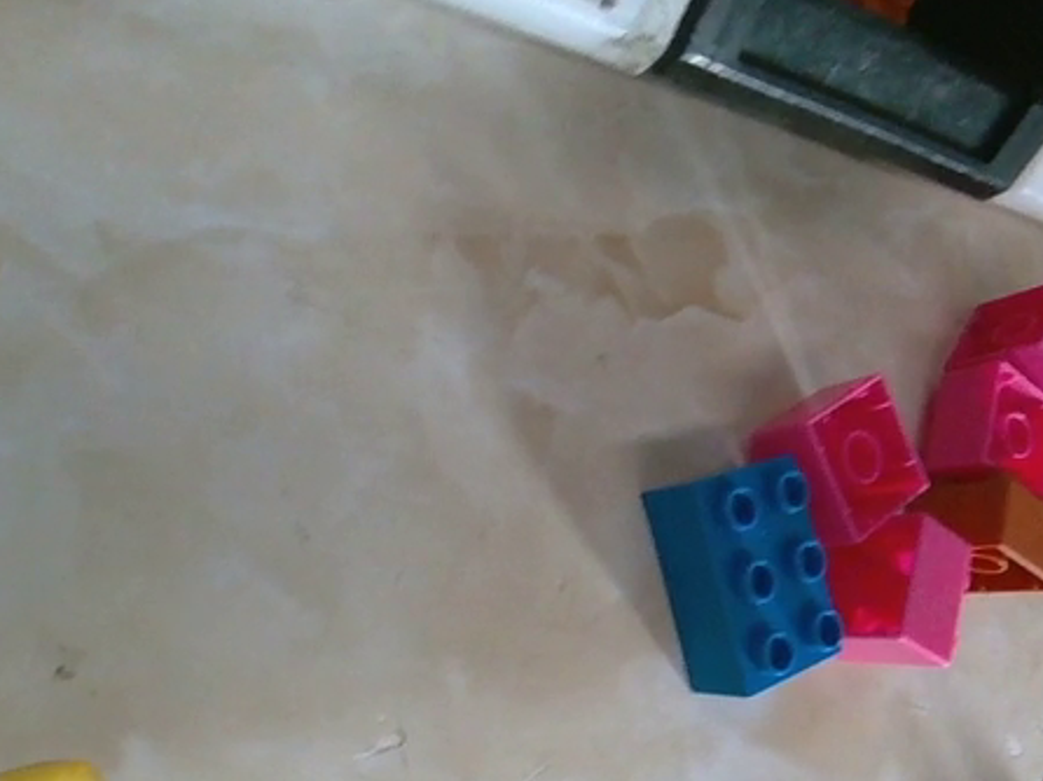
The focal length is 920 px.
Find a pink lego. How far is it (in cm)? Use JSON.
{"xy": [845, 438], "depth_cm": 21.9}
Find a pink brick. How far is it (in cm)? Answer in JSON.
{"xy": [896, 583], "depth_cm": 21.1}
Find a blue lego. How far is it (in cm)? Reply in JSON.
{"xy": [742, 555], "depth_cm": 19.8}
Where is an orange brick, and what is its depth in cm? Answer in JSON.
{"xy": [1016, 531], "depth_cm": 23.3}
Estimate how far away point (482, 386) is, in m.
0.193
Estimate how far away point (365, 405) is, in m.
0.178
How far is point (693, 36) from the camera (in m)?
0.188
